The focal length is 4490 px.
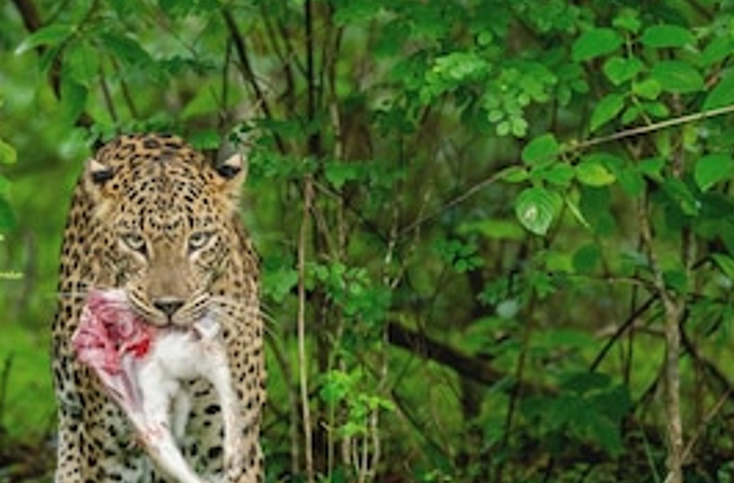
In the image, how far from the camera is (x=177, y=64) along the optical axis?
19.3 metres

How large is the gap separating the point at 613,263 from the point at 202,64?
26.8 feet

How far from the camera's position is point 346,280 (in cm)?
1833

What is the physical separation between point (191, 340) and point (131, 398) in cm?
32

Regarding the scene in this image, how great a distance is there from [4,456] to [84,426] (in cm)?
639

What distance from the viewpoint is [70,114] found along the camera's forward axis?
752 inches

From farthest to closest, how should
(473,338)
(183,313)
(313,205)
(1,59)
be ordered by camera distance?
(1,59) → (473,338) → (313,205) → (183,313)

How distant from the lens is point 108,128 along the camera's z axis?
63.7 feet

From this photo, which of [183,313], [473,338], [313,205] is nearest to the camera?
[183,313]

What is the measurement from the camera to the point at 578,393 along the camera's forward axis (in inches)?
793

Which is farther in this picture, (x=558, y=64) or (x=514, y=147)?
(x=514, y=147)

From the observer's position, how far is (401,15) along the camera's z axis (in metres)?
17.9

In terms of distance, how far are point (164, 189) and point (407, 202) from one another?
5.79m

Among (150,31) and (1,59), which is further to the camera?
(1,59)

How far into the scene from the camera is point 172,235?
53.0 feet

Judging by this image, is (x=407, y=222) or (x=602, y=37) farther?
(x=407, y=222)

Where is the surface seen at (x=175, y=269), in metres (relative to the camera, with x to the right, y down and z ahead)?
(-0.68, 0.10, 16.02)

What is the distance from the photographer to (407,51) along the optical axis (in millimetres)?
19937

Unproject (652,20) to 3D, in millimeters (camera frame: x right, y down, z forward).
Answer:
(1158, -896, 18306)

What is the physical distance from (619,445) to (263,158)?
2.37 metres

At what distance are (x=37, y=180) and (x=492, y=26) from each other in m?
17.1

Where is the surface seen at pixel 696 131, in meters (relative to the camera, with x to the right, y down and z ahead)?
(1.29, -0.43, 17.72)

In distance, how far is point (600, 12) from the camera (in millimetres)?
18971
